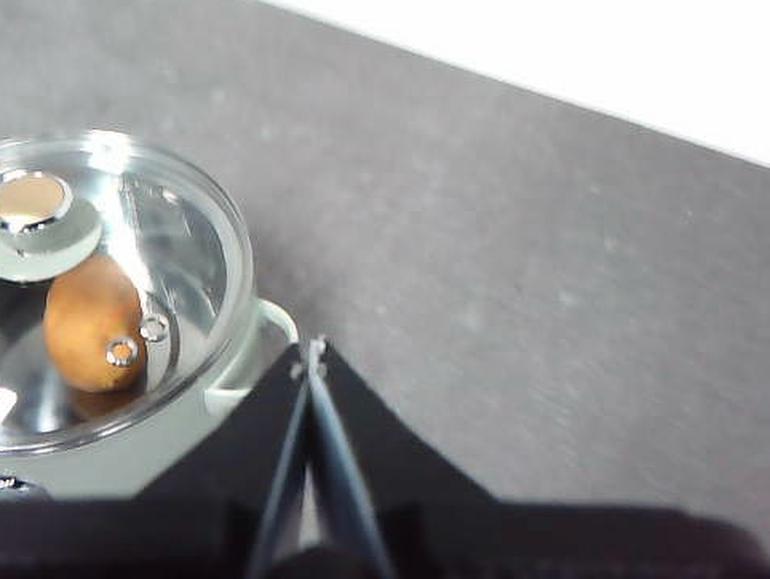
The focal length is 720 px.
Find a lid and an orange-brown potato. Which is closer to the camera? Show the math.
Lid: pixel (3, 352), depth ≈ 51.2 cm
Orange-brown potato: pixel (93, 303), depth ≈ 44.9 cm
Compare the depths: 44.9 < 51.2
Closer to the camera: orange-brown potato
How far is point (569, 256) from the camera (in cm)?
64.1
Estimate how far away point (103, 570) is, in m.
0.052
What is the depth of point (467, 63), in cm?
84.4
